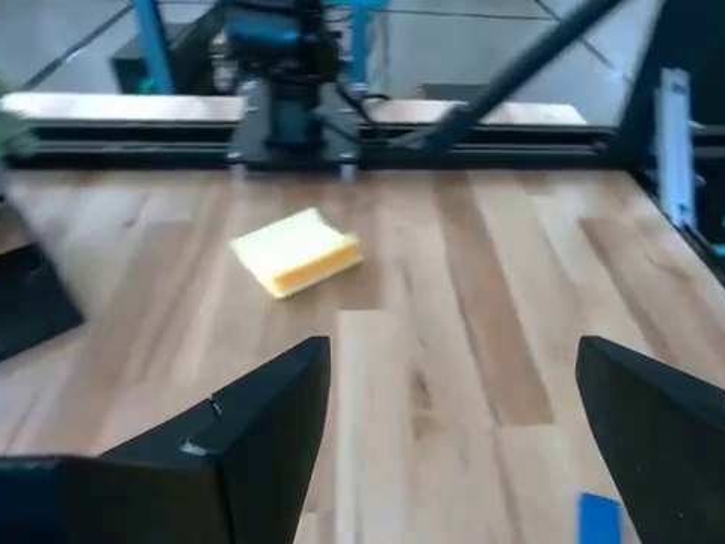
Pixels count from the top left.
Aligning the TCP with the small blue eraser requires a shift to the right.
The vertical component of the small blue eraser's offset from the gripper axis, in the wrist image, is 15 cm down.
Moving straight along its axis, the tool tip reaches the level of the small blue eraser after 10 cm.
